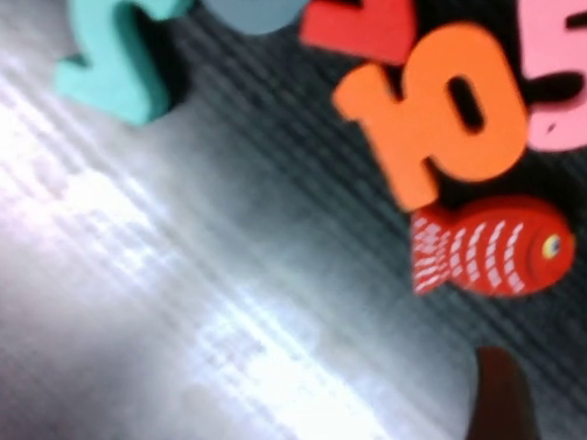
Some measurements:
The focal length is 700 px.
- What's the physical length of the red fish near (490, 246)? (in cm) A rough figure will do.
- Around 4 cm.
